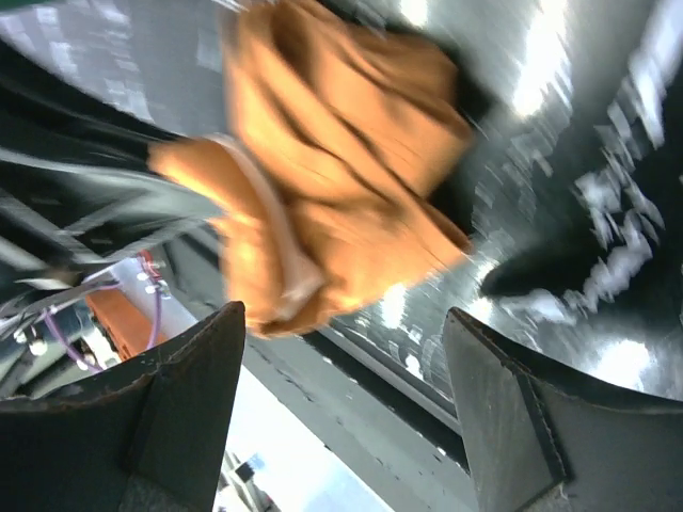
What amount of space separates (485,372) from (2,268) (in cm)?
21.0

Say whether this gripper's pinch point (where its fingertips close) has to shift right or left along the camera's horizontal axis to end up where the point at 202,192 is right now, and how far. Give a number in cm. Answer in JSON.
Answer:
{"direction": "left", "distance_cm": 5.5}

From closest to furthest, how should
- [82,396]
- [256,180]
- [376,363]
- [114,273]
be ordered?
[82,396], [256,180], [376,363], [114,273]

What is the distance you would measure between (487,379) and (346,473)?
0.930ft

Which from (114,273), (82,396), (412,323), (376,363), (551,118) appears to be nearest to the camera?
(82,396)

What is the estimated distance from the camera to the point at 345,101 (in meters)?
0.118

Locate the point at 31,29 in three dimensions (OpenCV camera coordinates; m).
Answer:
(-0.290, -0.214, 0.382)

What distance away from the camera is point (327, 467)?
0.377m

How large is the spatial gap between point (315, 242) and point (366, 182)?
0.046 m

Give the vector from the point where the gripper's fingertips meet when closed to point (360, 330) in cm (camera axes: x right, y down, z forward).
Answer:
(0.9, 1.7, 7.0)

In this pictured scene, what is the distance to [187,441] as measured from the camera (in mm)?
95

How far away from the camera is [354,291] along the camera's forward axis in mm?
176

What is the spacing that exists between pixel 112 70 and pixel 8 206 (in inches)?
6.78

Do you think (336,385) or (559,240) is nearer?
(559,240)

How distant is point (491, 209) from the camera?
127mm

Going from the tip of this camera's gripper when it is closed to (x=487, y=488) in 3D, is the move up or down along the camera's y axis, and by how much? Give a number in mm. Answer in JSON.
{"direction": "down", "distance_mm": 37}

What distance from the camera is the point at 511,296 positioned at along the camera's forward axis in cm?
13.7

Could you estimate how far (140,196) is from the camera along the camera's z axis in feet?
0.579

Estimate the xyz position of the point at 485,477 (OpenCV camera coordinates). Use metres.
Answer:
(0.035, 0.055, 0.105)

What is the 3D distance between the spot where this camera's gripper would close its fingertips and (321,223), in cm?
3.5

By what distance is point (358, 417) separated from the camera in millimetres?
271

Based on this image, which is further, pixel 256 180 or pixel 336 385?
pixel 336 385

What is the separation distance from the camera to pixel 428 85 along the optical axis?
11.0 cm

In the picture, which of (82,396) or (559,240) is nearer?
(82,396)

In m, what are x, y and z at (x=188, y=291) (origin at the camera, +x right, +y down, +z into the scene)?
(-0.159, 0.032, 0.422)

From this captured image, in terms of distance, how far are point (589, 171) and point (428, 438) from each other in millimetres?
170

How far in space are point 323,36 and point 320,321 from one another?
119mm
